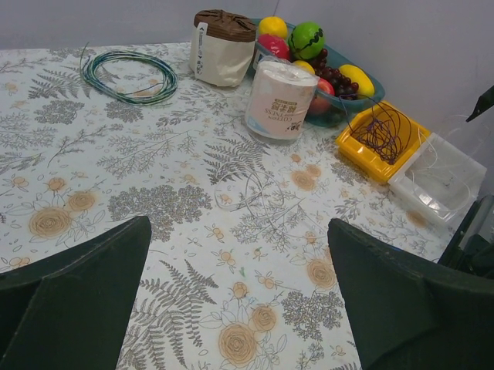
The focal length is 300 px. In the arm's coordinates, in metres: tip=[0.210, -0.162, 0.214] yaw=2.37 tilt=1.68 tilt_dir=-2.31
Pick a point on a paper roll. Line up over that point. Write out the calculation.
Paper roll: at (283, 89)
Where the gripper would land: (173, 352)
Gap right in the picture ≈ 0.098 m
Gap up in the picture ≈ 0.366 m
Picture right, in the arm's axes = (cos(yaw), sin(yaw)) = (cos(2.37), sin(2.37)) = (-0.717, 0.697)
Picture up, in the arm's axes = (-sin(yaw), cos(yaw)) = (-0.697, -0.717)
Move = gap right * picture right + gap up * picture up = 0.098 * (-0.717, 0.697) + 0.366 * (-0.697, -0.717) = (-0.325, -0.194) m
New position = tip + move = (0.210, -0.162) + (-0.325, -0.194) = (-0.115, -0.356) m
Distance to move = sqrt((-0.325)^2 + (-0.194)^2) = 0.378 m
Already lined up (within 0.02 m)? 0.378 >= 0.02, so no
